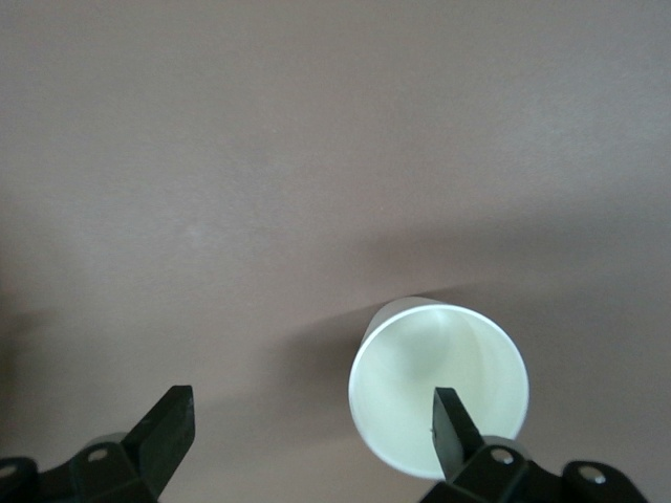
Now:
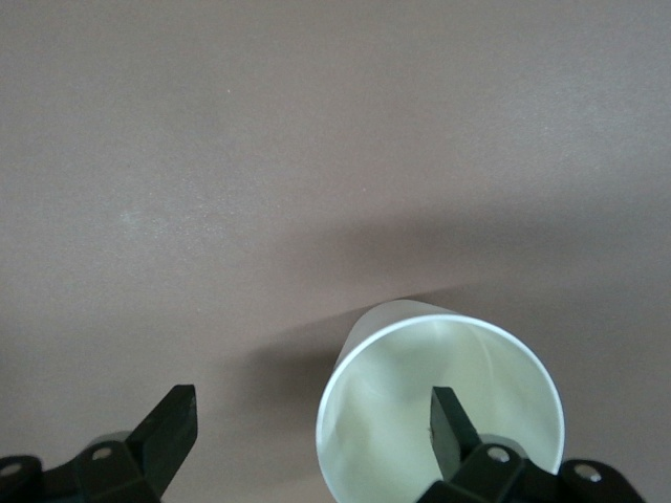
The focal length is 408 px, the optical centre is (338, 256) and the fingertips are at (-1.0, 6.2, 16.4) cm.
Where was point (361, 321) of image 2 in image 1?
[378, 313]
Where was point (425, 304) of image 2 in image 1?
[430, 300]
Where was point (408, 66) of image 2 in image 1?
[417, 110]
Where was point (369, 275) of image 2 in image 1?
[385, 276]
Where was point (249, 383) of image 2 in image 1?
[288, 363]
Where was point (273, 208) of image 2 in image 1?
[308, 223]
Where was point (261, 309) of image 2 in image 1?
[299, 304]
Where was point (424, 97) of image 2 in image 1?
[430, 134]
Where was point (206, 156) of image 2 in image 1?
[255, 182]
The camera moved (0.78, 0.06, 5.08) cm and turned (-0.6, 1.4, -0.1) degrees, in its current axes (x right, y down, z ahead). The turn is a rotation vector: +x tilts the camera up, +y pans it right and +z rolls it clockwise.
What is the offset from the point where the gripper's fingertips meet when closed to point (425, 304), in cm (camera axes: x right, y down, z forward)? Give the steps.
Same point in image 1: (430, 300)
Lens distortion: small
Corrected for the turn = (430, 300) rotated by (0.6, -1.4, 0.1) degrees = (419, 296)
Shift in y = 296 - 304 = -8 px, too small to triangulate
Depth ≈ 19.0 cm
Right of the camera = (x - centre x) × depth / focal length = (425 - 338) × 19.0 / 408 = 4.1 cm
Down from the camera = (y - centre y) × depth / focal length = (304 - 256) × 19.0 / 408 = 2.2 cm
From the fingertips = (right, down, depth) - fingertips = (4.1, 2.2, 19.0) - (-1.0, 6.2, 16.4) = (5.1, -4.0, 2.6) cm
If I closed now, would that point be between the fingertips? no
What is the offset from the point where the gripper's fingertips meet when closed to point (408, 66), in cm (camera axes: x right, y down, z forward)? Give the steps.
Same point in image 1: (417, 110)
Lens distortion: small
Corrected for the turn = (417, 110) rotated by (0.6, -1.4, 0.1) degrees = (407, 106)
Shift in y = 106 - 66 = 40 px
Pixels from centre = 106 - 256 = -150 px
Depth = (focal length × move down - pixels from centre × move ahead) / shift = (408 × 0.06 - (-150) × 5.08) / 40 = (24.48 - (-762)) / 40 = 786.48 / 40 = 19.7 cm
Right of the camera = (x - centre x) × depth / focal length = (408 - 338) × 19.7 / 408 = 3.4 cm
Down from the camera = (y - centre y) × depth / focal length = (66 - 256) × 19.7 / 408 = -9.2 cm
From the fingertips = (right, down, depth) - fingertips = (3.4, -9.2, 19.7) - (-1.0, 6.2, 16.4) = (4.4, -15.4, 3.3) cm
If I closed now, would that point be between the fingertips? no
